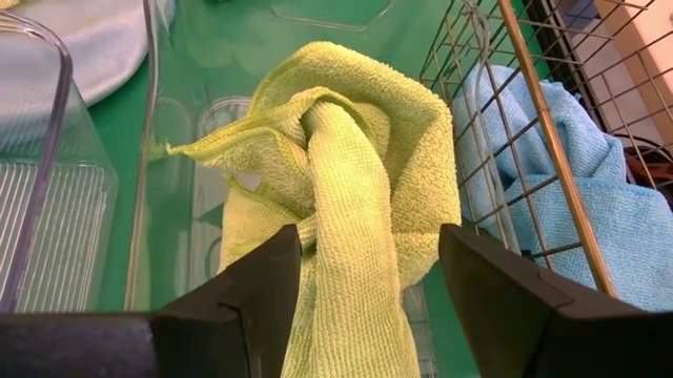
Seen from the camera, the lime-green towel at (x=347, y=180) lies at a depth of 14.5cm.
Seen from the camera, the point at (x=419, y=308) lies at a depth of 23.3cm.
Seen from the camera, the point at (x=578, y=107) lies at a depth of 22.5cm.
Seen from the camera, the point at (x=18, y=29) lies at a depth of 19.8cm.
Seen from the camera, the point at (x=431, y=303) lies at a depth of 23.7cm.
Seen from the camera, the point at (x=311, y=33) lies at a depth of 29.7cm.
Comparing the point at (x=384, y=227) with the point at (x=652, y=158), the object at greater depth is the point at (x=652, y=158).
The distance separating the lime-green towel at (x=347, y=180) and the point at (x=384, y=227) is roughly 2.6cm.
